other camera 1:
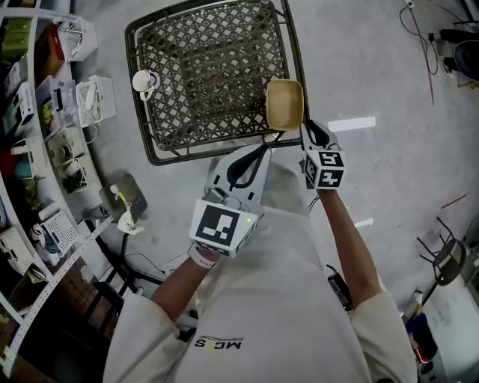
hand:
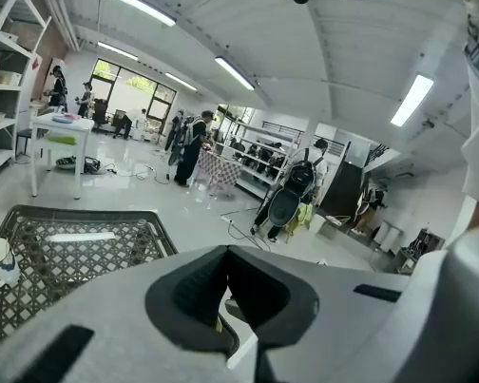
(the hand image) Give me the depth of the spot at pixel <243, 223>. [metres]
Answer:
about 2.32 metres
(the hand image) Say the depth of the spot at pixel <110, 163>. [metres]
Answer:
about 2.05 metres
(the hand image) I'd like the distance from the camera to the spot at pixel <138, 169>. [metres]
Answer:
about 2.41 metres
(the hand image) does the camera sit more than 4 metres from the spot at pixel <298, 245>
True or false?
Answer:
false
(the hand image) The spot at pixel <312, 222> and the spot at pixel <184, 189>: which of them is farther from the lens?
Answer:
the spot at pixel <312, 222>
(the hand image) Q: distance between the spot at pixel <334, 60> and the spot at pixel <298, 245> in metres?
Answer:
about 2.98 metres
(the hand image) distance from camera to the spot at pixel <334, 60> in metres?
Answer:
about 1.42 metres
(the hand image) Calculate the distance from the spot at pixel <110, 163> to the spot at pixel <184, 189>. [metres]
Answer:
about 1.53 metres
